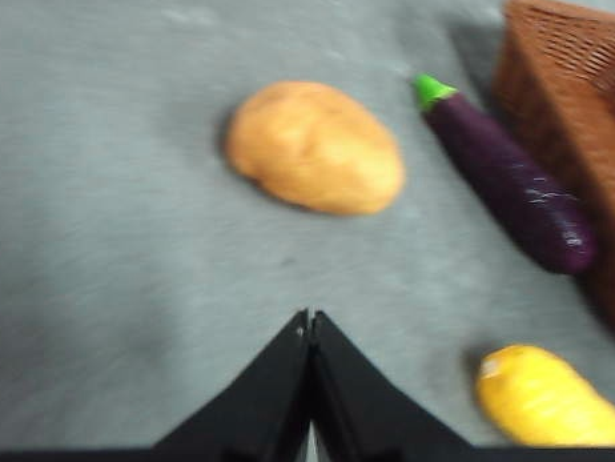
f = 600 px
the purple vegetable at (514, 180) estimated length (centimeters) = 16.9
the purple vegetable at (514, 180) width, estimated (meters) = 0.040
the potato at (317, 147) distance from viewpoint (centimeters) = 28.7
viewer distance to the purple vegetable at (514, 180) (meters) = 0.380
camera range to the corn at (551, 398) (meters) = 0.296
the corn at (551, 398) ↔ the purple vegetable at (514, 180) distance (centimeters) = 13.9
